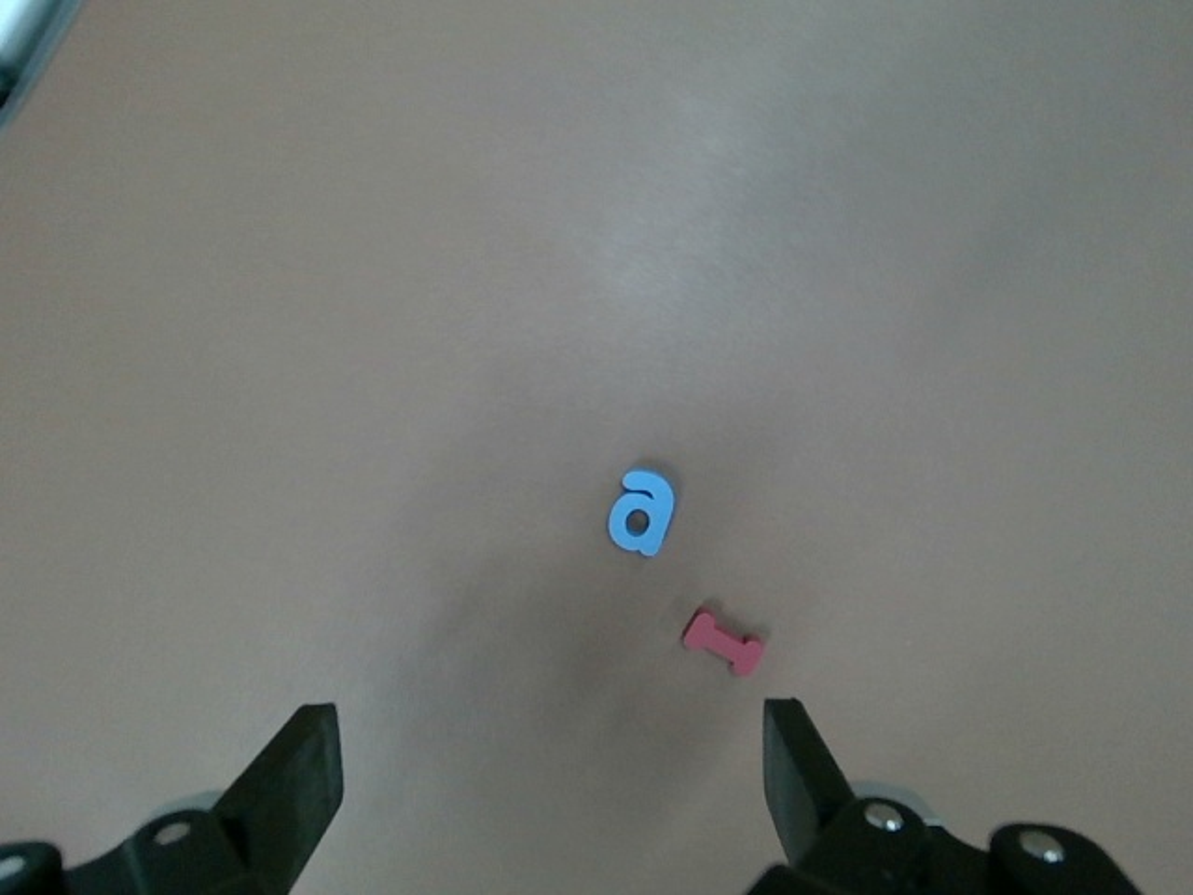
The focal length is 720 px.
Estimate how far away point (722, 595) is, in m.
0.307
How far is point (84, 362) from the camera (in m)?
0.308
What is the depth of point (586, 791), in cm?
32.0
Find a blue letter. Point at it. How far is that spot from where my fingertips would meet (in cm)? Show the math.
Where the fingertips would meet: pixel (552, 713), depth ≈ 16.4 cm
Blue letter: pixel (653, 498), depth ≈ 29.8 cm
Forward = object depth - fingertip depth = 29.8 - 16.4 = 13.4 cm
Right of the fingertips ≈ 3.3 cm
Down from the fingertips ≈ -4.0 cm
Distance = √(forward² + right² + down²) = √(13.4² + 3.3² + (-4.0)²) = 14.4 cm
